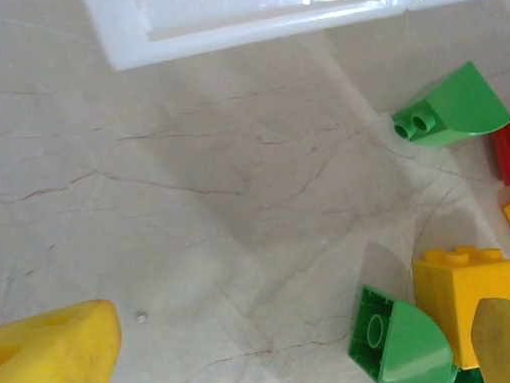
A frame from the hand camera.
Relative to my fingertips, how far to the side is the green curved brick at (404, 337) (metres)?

right 0.041 metres

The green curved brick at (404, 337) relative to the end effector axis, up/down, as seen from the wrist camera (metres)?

down 0.046 metres

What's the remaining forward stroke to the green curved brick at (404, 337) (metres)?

0.036 metres

